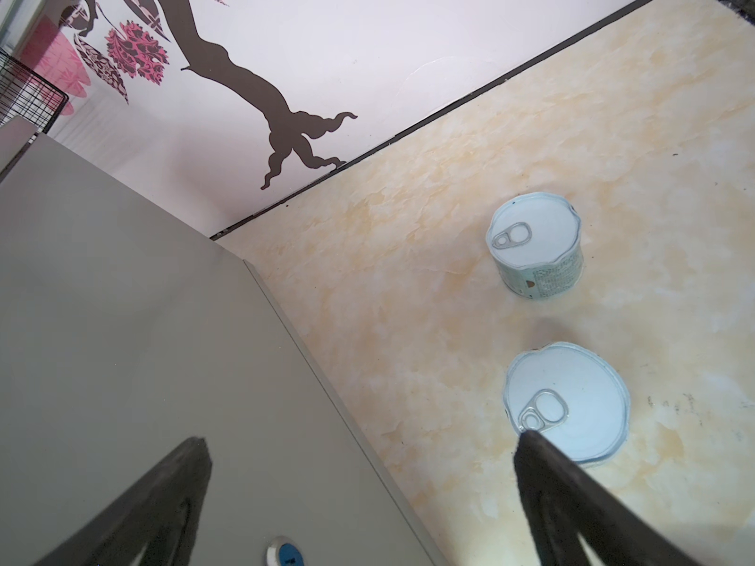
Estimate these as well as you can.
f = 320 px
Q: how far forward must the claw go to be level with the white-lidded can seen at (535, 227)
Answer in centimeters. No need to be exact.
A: It's 20 centimeters.
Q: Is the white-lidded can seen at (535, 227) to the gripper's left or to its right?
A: Hmm, right.
